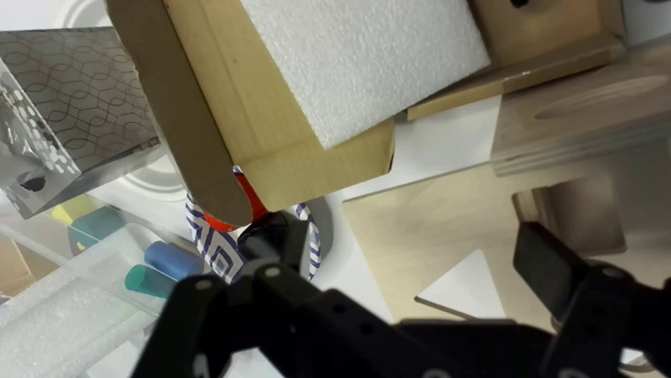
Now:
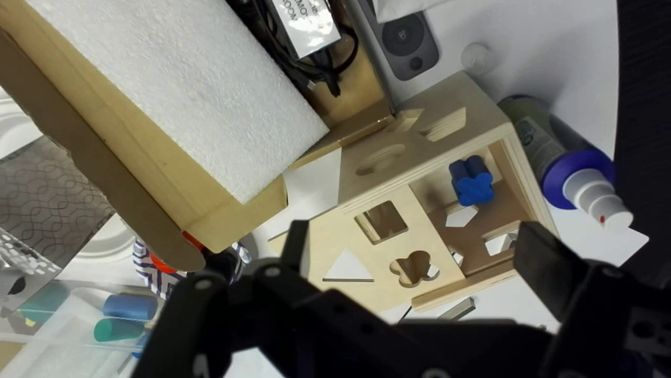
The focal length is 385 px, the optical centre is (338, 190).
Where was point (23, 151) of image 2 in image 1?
[99, 30]
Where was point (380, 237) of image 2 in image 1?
hidden
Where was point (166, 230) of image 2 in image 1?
[212, 155]
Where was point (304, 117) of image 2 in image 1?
[456, 29]
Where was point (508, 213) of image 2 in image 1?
out of view
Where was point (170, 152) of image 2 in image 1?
[245, 44]
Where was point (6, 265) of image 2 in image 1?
[27, 150]
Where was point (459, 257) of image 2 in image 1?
out of view
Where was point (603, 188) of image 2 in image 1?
out of view
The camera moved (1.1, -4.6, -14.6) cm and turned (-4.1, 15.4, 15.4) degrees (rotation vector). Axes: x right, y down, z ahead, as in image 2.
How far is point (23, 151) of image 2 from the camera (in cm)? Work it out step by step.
Same point in image 1: (99, 30)
Lens distortion: small
With the camera's turn undone = (99, 30) rotated by (4.1, -15.4, -15.4) degrees = (-144, 56)
Disparity in x = -144 - 23 = -167 px
Pixels from centre = -144 - 338 = -482 px
Depth = (focal length * move right - pixels from centre * move ahead) / disparity = (385 * 1.1 - (-482) * (-14.6)) / (-167) = (423.5 - 7037.2) / (-167) = -6613.7 / (-167) = 39.6 cm
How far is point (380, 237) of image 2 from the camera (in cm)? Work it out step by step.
Same point in image 1: hidden, so can't triangulate
Depth ~ 33.7 cm
